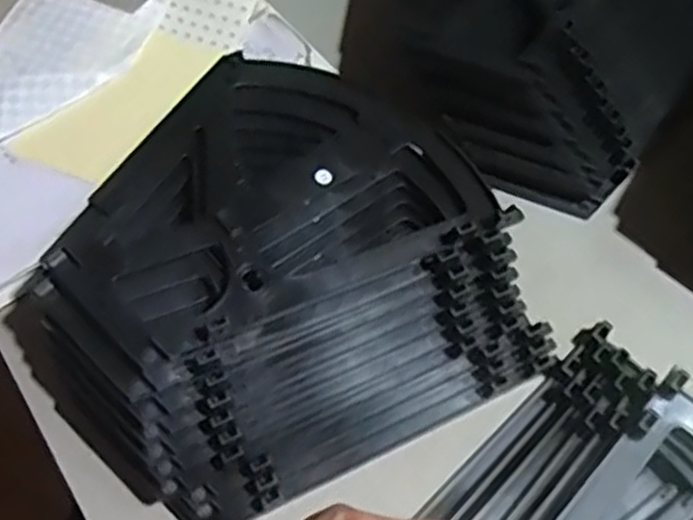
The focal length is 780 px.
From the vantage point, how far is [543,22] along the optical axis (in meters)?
0.547

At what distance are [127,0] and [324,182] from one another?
299 millimetres

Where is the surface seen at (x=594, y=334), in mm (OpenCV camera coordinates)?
(161, 48, 523)

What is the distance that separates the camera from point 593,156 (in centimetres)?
58.0

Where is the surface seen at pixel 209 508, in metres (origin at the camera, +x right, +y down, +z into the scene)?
(-0.083, 0.149, 0.475)

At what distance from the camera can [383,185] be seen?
523 mm

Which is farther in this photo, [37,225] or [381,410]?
[37,225]

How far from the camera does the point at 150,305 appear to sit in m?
0.461

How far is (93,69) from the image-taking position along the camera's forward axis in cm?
61.1

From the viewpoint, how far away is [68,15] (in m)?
0.638

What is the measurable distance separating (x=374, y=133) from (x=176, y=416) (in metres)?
0.227

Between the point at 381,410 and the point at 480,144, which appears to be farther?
the point at 480,144

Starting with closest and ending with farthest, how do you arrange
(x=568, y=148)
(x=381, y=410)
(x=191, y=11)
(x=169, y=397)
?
(x=169, y=397)
(x=381, y=410)
(x=568, y=148)
(x=191, y=11)

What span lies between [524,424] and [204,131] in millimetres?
281

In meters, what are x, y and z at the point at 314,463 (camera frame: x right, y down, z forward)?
(-0.020, 0.126, 0.492)

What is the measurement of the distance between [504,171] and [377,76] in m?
0.117

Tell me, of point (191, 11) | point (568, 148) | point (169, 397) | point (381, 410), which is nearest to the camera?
point (169, 397)

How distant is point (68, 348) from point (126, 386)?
0.166 feet

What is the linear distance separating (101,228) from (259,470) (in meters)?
0.174

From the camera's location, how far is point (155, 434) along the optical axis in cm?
45.4

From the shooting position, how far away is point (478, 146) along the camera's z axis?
57.2cm

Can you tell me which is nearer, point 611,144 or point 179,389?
point 179,389

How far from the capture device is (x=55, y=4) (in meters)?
0.643
